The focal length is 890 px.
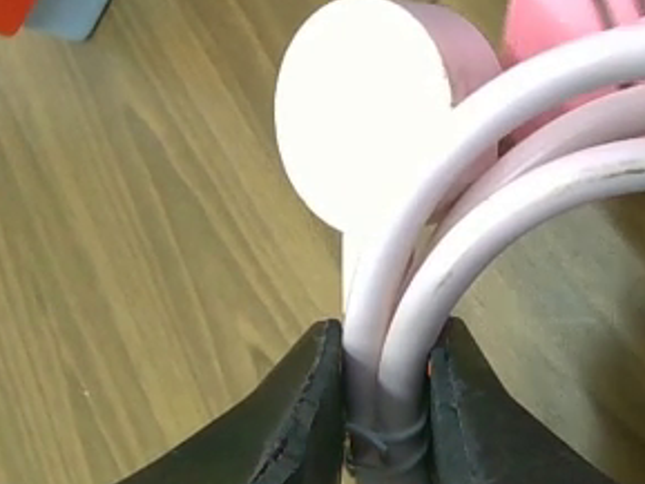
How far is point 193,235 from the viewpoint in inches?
10.37

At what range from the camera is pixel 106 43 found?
0.999 feet

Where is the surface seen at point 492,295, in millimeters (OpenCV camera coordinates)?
(38, 12, 193)

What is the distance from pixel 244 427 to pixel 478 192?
0.047m

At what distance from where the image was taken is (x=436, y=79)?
121 mm

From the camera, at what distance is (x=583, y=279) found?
7.01 inches

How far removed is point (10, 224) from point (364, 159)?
237 millimetres

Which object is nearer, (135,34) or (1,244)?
(135,34)

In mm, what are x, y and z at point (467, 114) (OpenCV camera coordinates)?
(19, -17, 116)

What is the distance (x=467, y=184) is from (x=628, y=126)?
2.4 centimetres

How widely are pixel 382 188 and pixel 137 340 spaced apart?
16.7 centimetres

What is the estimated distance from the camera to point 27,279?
322 millimetres

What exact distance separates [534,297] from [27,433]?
19.9 cm

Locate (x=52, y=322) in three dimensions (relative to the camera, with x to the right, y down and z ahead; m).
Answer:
(-0.090, 0.027, 0.309)

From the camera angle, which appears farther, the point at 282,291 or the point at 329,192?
the point at 282,291

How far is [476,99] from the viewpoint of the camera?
0.116 metres

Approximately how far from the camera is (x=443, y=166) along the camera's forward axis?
0.116 m

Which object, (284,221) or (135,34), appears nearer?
(284,221)

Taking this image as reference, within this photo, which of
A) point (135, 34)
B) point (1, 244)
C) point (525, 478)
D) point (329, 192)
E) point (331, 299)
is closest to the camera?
point (525, 478)

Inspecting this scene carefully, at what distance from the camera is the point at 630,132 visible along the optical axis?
0.388ft

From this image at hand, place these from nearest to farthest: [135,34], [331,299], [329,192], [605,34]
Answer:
[605,34] → [329,192] → [331,299] → [135,34]

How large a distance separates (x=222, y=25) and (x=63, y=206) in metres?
0.091

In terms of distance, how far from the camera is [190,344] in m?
0.260
